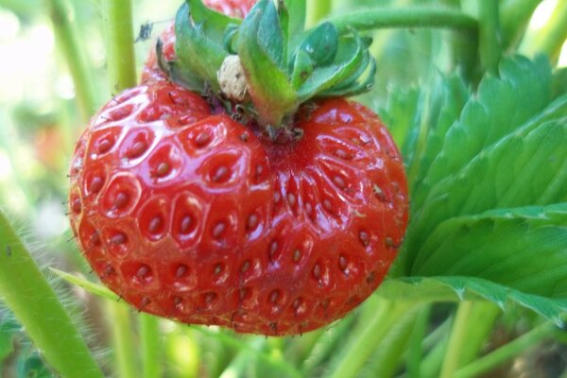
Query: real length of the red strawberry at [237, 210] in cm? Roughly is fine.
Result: 3
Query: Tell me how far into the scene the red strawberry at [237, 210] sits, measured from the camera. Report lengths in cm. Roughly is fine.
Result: 12
